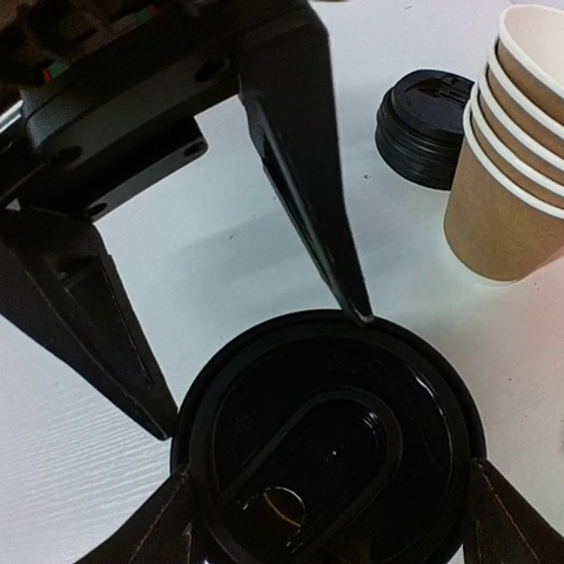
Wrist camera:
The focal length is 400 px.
(1) In gripper coordinates, how is the black lid at column 420, row 114 offset from the fingertips (millimeters)?
Solution: right: 59, up: 78, forward: 206
